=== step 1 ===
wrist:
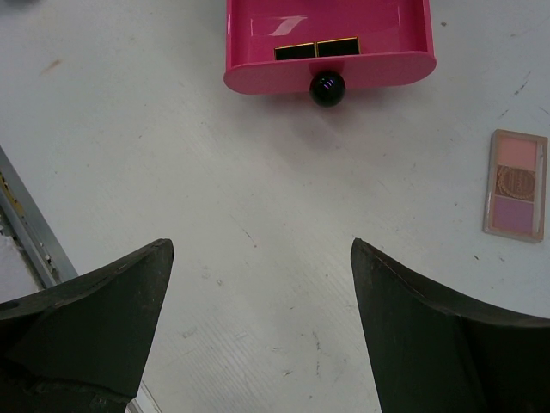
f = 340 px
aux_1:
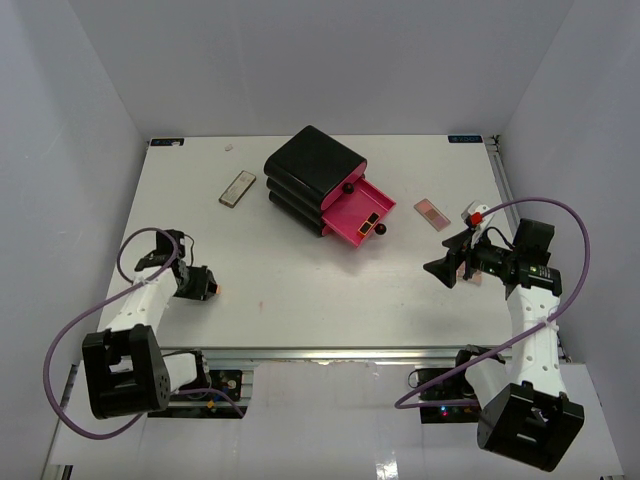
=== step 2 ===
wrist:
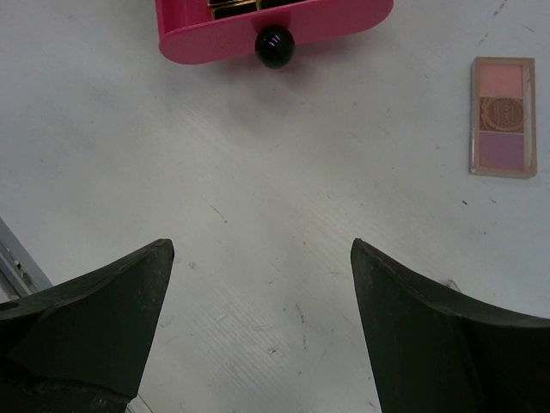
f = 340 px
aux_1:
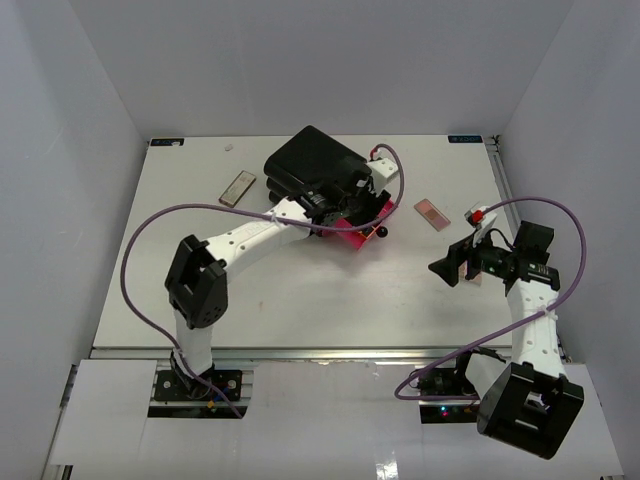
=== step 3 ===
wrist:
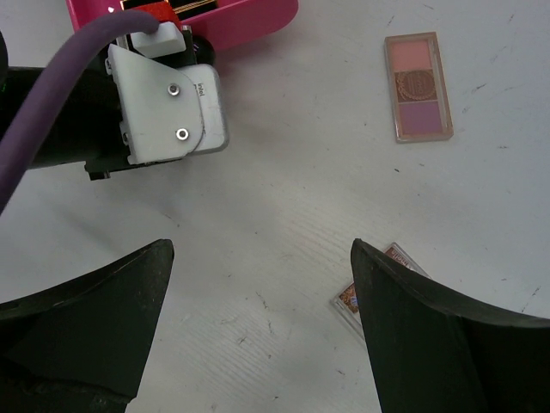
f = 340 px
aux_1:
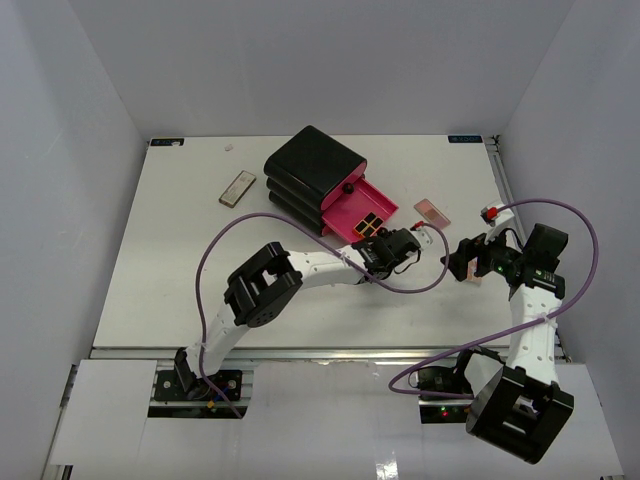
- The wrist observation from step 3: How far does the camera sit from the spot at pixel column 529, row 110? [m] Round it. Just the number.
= 0.29
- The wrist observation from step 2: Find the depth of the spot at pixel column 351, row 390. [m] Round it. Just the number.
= 0.25
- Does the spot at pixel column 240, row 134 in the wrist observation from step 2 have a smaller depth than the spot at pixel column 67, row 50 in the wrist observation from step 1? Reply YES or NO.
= YES
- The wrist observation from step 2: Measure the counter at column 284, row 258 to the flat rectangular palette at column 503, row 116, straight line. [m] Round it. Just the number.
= 0.22
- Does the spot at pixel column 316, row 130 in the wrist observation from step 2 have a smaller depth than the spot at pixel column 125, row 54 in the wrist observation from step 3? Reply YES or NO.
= NO
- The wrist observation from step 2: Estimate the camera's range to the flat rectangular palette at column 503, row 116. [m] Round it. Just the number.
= 0.28
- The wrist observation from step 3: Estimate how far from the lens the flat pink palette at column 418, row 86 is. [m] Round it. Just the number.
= 0.30
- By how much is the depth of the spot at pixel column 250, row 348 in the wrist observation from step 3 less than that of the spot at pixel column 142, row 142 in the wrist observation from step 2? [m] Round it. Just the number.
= 0.06
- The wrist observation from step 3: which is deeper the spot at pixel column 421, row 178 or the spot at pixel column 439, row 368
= spot at pixel column 421, row 178
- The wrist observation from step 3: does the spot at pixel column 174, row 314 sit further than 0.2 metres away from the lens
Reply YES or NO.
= YES
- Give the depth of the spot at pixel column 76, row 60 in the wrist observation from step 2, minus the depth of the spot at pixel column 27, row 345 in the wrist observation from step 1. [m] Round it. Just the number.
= 0.31
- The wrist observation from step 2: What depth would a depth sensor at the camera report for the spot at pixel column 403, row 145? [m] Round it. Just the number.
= 0.29
